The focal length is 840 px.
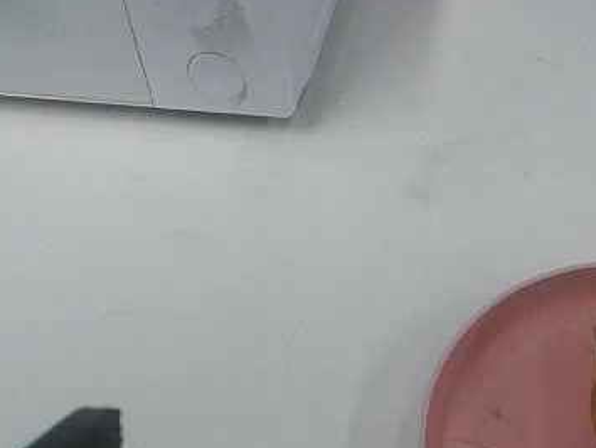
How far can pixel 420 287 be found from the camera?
45.3 cm

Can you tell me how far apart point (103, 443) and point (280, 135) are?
17.63 inches

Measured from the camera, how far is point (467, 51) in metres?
0.598

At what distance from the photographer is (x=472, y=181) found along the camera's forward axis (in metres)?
0.506

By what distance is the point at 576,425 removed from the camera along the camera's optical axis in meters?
0.385

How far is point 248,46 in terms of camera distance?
1.643 ft

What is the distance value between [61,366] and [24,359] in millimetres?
21

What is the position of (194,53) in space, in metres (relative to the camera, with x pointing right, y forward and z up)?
(-0.061, 0.513, 0.102)

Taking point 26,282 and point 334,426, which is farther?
point 26,282

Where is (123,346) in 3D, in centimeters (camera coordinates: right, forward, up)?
(-9.0, 44.6, -6.4)

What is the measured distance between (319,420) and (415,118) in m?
0.231

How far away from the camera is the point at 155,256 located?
1.596 feet

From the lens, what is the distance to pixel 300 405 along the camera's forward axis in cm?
41.0

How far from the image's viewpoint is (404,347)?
0.427m

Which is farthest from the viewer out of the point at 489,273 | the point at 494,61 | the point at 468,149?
the point at 494,61

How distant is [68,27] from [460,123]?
0.818 ft

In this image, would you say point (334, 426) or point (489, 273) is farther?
point (489, 273)

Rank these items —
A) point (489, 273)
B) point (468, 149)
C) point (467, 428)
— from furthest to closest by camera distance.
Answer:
point (468, 149) > point (489, 273) > point (467, 428)

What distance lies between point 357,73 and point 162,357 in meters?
0.257

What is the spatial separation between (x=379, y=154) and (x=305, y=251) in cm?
9.3

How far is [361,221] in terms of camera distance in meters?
0.491

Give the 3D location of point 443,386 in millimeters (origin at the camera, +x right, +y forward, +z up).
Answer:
(68, 386, -76)
